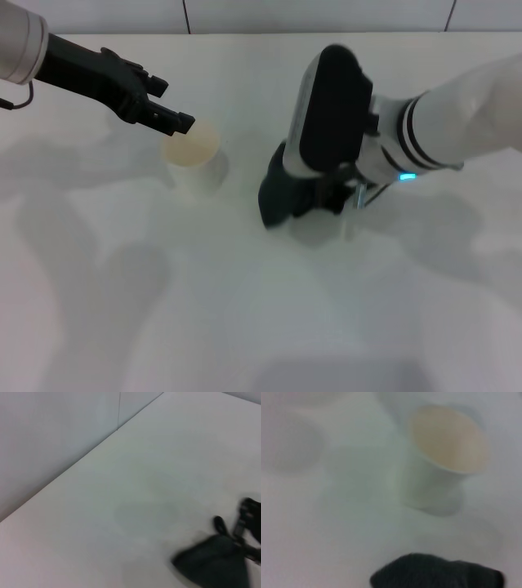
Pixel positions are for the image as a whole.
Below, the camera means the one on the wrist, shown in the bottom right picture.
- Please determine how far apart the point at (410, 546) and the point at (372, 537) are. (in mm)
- around 38 millimetres
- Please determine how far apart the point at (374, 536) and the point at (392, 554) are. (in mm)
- around 23 millimetres
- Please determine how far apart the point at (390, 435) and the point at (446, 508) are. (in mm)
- around 111 millimetres
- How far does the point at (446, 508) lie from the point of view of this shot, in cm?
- around 28 centimetres
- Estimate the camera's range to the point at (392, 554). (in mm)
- around 231 millimetres
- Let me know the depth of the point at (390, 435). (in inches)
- around 12 inches
